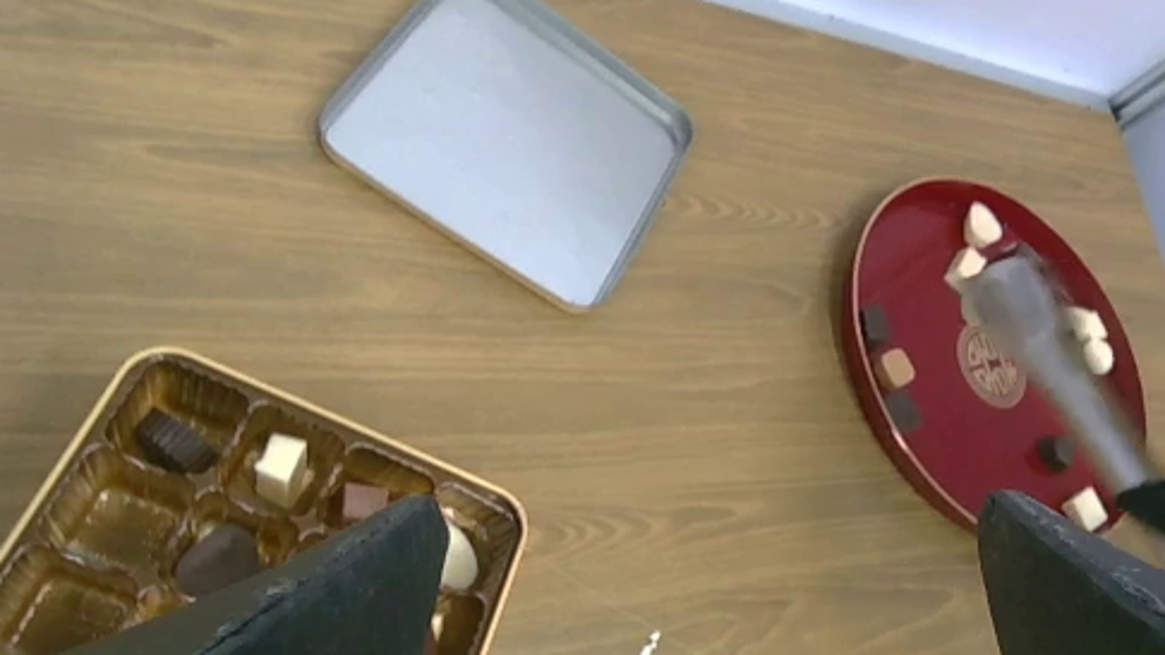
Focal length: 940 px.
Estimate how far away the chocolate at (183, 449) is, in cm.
38.0
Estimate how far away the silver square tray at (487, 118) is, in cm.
55.4
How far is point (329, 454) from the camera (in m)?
0.418
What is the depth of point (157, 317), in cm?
43.7
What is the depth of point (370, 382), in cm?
47.9
